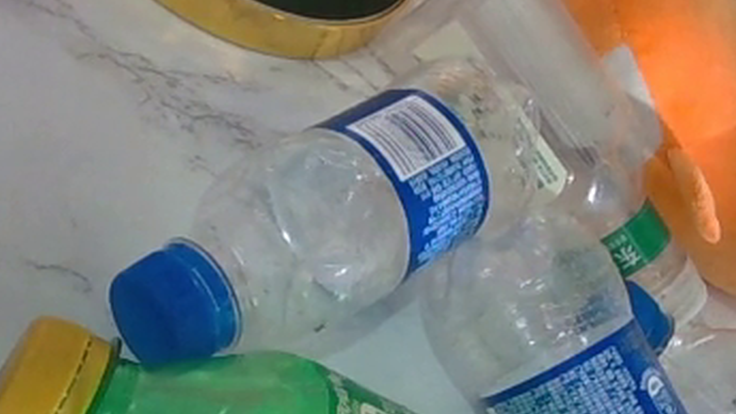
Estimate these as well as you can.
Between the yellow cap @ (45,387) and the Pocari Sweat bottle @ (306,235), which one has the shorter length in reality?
the yellow cap

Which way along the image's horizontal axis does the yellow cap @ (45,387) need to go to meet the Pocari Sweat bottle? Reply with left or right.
right

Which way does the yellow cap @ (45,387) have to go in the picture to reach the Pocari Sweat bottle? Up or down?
up

